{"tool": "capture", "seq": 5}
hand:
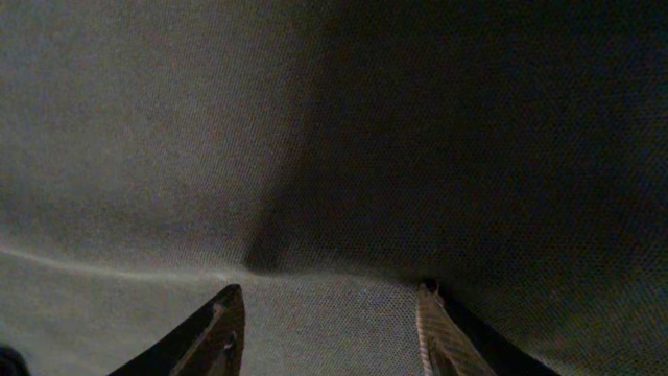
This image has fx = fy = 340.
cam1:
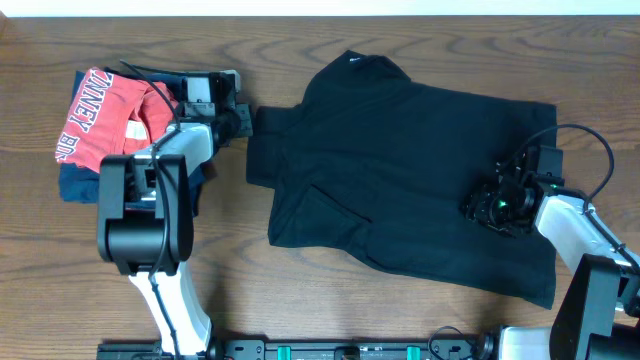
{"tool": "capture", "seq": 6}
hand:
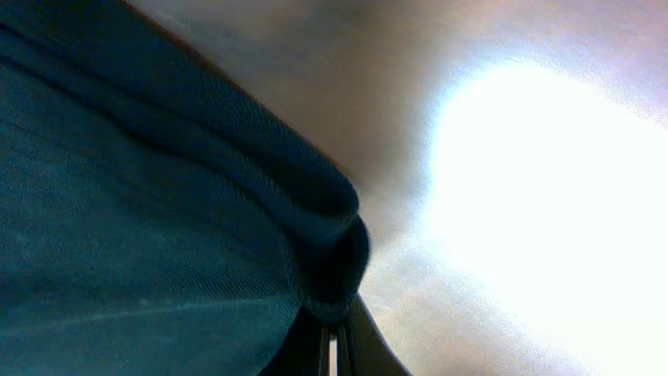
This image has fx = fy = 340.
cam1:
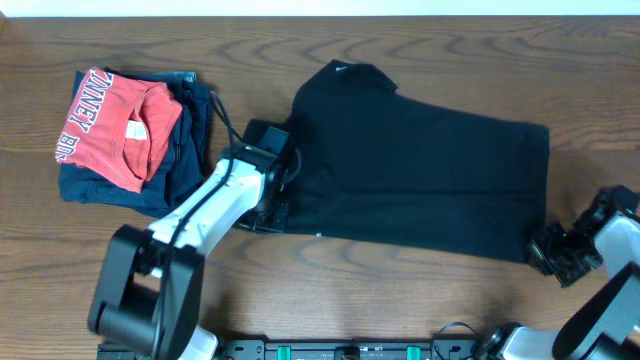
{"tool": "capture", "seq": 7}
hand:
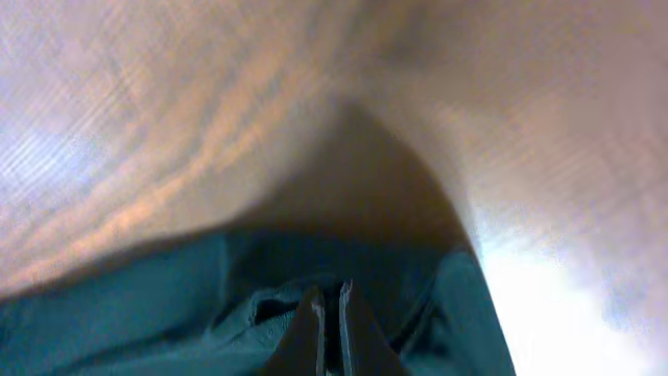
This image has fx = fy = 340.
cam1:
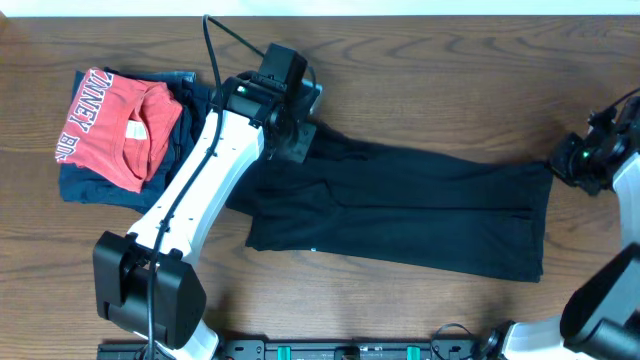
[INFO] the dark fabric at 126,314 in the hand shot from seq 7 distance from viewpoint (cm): 26.1
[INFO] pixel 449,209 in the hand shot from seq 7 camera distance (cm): 18.1
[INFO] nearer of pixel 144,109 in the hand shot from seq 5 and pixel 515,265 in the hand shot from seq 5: pixel 515,265 in the hand shot from seq 5
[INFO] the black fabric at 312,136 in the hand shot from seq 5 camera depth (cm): 9.1
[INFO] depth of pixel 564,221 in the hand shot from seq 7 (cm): 16.6
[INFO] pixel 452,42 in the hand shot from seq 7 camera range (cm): 16.6
